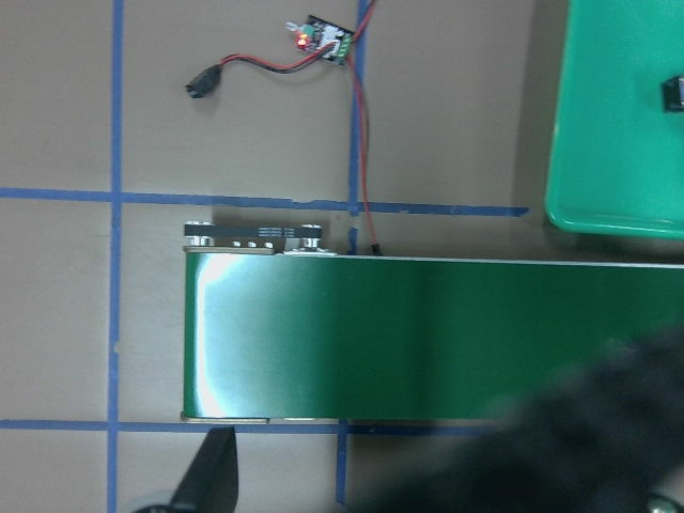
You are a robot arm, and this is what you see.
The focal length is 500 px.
Depth comparison between the surface at (668, 464) and the surface at (155, 93): which is farther?
(a) the surface at (155, 93)
(b) the surface at (668, 464)
Answer:
a
depth from camera for the surface at (548, 280)
(a) 45cm
(b) 71cm
Answer:
a
Give me the depth of the surface at (456, 169).
(a) 51cm
(b) 34cm
Answer:
a
Quick one: depth of the surface at (284, 142)?
(a) 24cm
(b) 50cm
Answer:
b
Work out how far the surface at (475, 100) is from the camera's viewpoint.
(a) 98cm
(b) 26cm
(c) 51cm
Answer:
c
